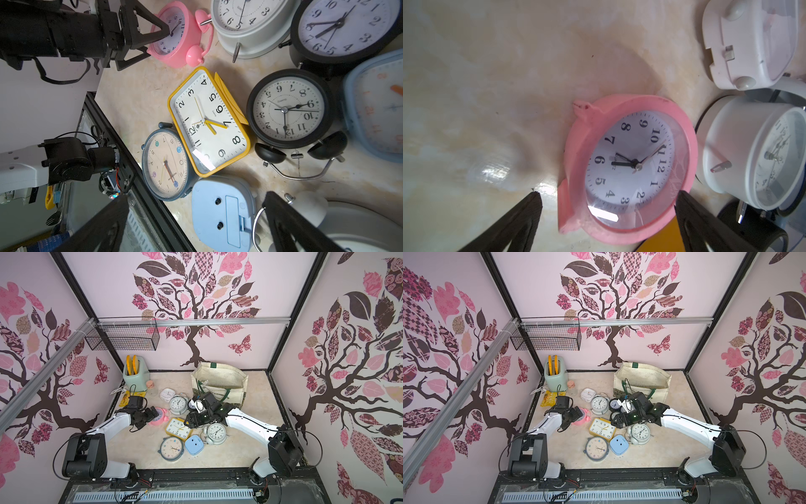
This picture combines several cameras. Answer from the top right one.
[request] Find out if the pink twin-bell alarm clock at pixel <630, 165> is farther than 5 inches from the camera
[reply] no
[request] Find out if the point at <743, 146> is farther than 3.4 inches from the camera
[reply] yes
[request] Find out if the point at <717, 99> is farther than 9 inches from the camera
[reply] no
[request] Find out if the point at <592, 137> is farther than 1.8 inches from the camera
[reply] yes
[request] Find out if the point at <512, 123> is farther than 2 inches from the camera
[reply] yes
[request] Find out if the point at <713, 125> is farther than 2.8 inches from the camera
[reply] yes
